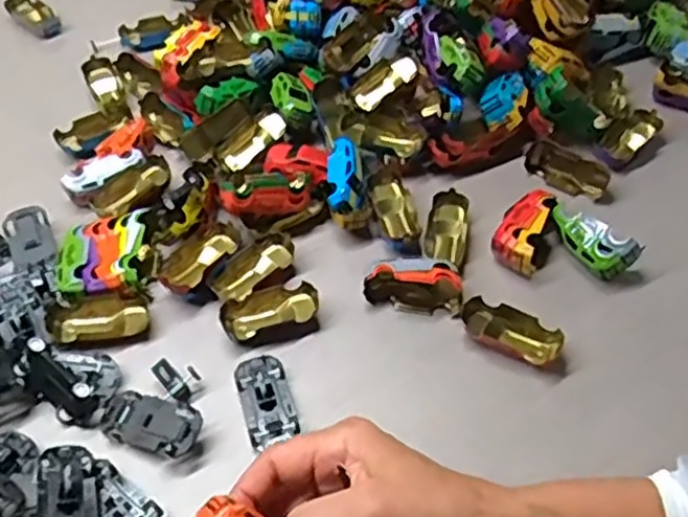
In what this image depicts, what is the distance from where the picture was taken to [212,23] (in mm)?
661

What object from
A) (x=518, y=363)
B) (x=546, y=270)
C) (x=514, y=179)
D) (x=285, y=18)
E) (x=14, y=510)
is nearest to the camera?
(x=14, y=510)

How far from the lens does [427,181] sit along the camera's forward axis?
56.0 centimetres

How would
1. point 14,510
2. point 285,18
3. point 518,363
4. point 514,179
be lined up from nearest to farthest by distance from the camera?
point 14,510 < point 518,363 < point 514,179 < point 285,18

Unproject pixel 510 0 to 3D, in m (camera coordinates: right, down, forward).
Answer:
(0.150, -0.231, 0.643)

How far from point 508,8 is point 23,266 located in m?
0.462

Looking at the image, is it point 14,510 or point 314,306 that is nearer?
point 14,510

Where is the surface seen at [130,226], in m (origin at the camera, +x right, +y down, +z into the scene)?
(-0.150, -0.022, 0.504)

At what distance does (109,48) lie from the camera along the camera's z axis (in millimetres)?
671

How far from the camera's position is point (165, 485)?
0.418 meters

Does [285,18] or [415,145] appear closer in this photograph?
[415,145]

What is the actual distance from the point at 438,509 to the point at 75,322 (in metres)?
0.290

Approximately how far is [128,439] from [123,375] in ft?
0.167

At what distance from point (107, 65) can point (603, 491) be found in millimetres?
540

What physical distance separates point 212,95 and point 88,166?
0.113 metres

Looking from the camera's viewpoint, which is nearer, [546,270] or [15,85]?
[546,270]

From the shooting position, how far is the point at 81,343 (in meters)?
0.467

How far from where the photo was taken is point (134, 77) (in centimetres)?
64.7

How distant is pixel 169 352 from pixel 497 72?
0.342m

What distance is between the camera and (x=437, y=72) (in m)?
0.617

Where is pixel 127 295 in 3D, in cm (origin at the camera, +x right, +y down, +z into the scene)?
(-14.6, 2.5, 48.1)

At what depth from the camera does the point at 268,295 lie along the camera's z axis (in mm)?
489

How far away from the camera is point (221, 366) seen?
46.4 centimetres
